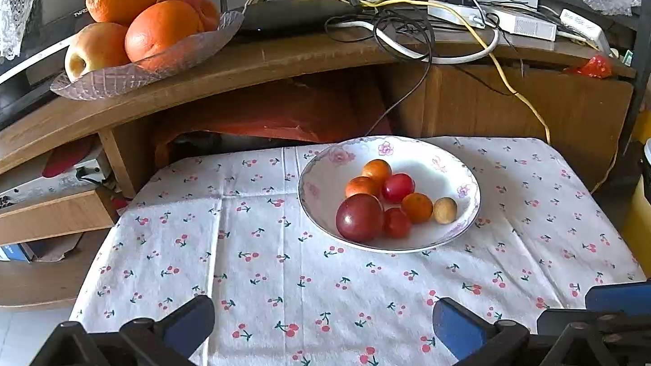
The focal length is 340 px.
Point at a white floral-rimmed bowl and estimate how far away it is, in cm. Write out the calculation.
Location: (321, 175)
Endpoints: (298, 192), (481, 197)
Size in pixels = √((481 − 298)² + (197 − 192)²) = 183 px
Physical size ≈ 17.9 cm
Distance from the camera = focal length × physical size / size in pixels = 340 × 17.9 / 183 = 33.3 cm
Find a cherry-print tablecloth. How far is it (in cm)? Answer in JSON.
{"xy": [276, 269], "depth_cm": 29.7}
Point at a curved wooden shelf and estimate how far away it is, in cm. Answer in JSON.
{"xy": [276, 57], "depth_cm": 31.8}
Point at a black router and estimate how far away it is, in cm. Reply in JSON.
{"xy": [294, 15], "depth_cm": 40.4}
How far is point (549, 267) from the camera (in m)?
0.265
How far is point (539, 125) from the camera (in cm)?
41.0
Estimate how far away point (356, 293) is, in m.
0.275
